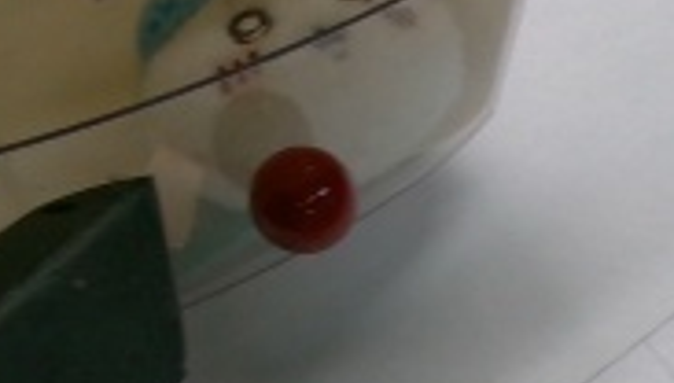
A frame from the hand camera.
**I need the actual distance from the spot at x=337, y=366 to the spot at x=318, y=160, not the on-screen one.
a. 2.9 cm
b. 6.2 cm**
b.

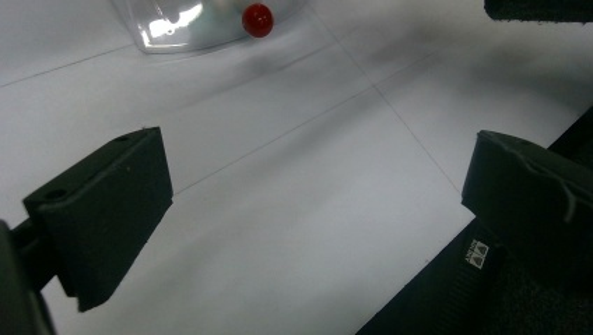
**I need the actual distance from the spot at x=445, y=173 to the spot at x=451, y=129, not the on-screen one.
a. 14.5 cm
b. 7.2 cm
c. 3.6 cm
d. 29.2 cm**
c.

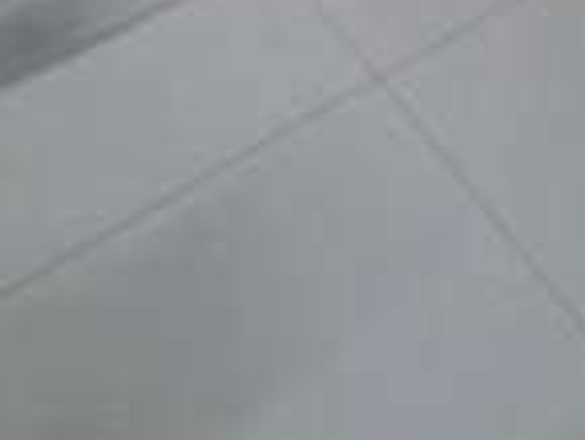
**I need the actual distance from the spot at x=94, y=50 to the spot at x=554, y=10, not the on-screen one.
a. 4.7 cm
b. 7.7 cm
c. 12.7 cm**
c.

